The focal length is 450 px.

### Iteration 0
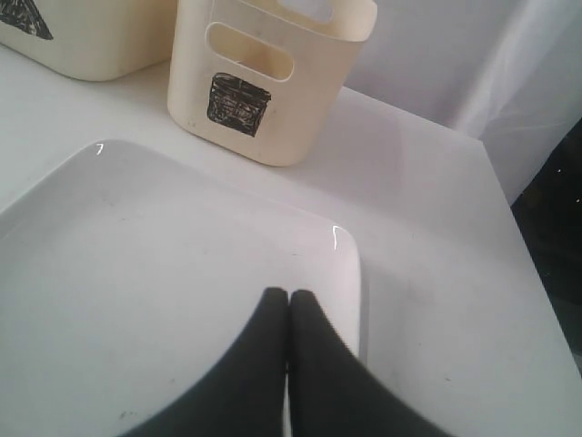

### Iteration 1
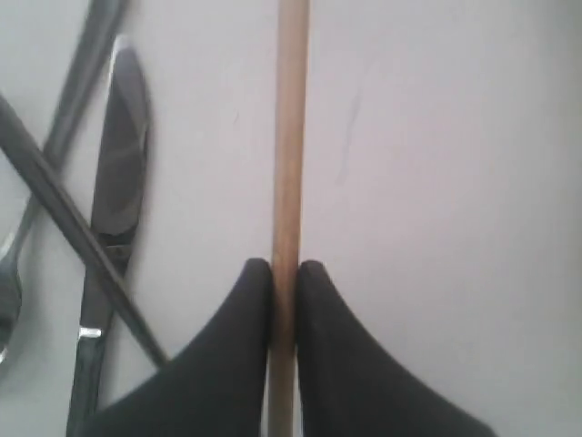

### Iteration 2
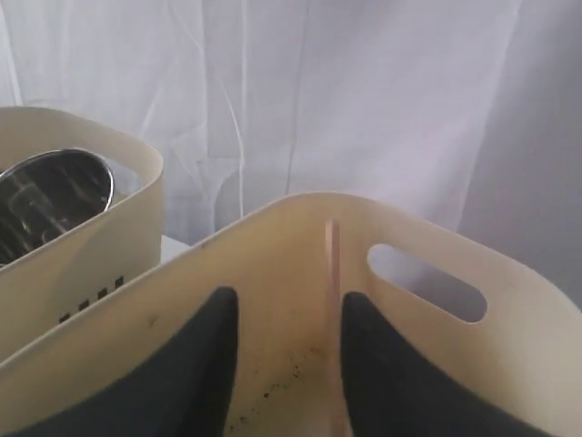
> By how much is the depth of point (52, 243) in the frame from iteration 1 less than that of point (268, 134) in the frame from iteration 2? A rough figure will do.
25 cm.
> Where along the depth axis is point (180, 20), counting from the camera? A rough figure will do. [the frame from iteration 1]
17 cm.
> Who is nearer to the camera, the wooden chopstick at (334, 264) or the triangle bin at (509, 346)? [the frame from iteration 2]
The triangle bin.
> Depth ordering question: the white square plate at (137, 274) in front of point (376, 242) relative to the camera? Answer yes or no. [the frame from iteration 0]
Yes.
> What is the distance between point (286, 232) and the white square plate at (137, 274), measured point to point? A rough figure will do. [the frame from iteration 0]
14 cm.
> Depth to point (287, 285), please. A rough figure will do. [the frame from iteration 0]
35 cm.
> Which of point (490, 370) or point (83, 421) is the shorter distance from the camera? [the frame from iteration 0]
Point (83, 421).
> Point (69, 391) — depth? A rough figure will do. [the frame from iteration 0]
24 cm.
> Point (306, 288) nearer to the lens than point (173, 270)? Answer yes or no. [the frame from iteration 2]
No.
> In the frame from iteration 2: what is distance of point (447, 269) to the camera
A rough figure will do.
27 cm.
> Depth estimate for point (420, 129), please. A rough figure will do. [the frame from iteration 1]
19 cm.
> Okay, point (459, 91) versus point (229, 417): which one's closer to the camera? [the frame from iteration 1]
Point (229, 417).
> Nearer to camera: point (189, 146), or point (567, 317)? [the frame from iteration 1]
Point (189, 146).
